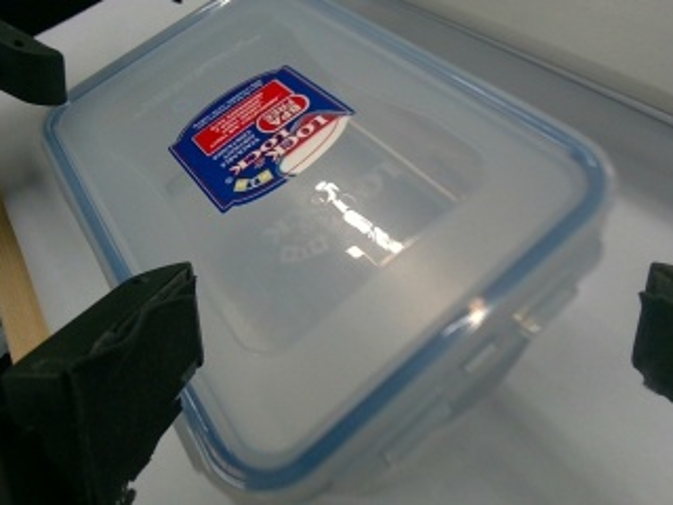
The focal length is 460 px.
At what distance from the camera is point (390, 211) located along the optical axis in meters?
0.12

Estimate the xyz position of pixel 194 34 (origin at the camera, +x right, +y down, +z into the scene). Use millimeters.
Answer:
(-58, -89, 192)

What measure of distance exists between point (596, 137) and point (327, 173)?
0.14 m

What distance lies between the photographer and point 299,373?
10.7 cm

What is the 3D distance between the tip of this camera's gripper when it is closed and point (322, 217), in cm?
3.0

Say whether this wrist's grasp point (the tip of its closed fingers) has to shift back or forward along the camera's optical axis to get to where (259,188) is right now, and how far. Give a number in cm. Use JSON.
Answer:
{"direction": "forward", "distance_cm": 2.5}

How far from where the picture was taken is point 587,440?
139 mm

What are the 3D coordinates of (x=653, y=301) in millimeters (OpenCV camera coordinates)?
(58, 9, 78)

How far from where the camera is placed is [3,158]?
12.42 inches

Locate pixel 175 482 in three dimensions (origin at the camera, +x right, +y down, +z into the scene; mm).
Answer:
(-58, 84, 172)

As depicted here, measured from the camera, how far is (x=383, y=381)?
100 millimetres

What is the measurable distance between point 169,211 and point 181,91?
0.06 meters

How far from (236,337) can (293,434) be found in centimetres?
2.9

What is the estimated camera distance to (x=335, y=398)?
10.2 centimetres

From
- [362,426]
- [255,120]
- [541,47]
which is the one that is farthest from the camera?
[541,47]

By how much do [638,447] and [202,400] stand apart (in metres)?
0.13

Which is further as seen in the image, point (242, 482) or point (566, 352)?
point (566, 352)

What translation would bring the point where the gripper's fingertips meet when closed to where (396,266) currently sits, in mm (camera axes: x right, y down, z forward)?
(-4, -3, 1)

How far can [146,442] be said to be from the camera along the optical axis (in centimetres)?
7.2

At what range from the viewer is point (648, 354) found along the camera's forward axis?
8.1 cm

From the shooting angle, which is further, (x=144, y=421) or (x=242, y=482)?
(x=242, y=482)

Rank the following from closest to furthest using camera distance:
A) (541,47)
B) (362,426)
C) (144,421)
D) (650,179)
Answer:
(144,421)
(362,426)
(650,179)
(541,47)

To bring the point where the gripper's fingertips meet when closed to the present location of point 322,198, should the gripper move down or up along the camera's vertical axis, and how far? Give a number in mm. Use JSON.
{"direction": "up", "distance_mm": 21}

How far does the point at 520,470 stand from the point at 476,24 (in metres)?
0.22

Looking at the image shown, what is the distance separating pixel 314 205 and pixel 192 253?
0.04 m

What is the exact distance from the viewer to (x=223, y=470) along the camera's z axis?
10.2 cm
